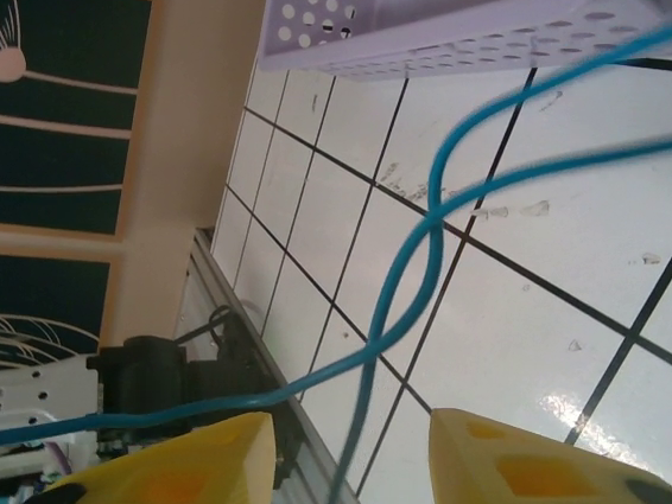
I'd like to know which is nearer the camera: pixel x=158, y=230 or the lavender basket at x=437, y=31.
the lavender basket at x=437, y=31

Range to pixel x=362, y=48 (inches)? Roughly is fine.
8in

So is pixel x=254, y=363 further from the camera than 24in, would you say? True or false?
false

I'd like the distance from the camera to pixel x=285, y=99. [inches] Roughly is fine.
19in

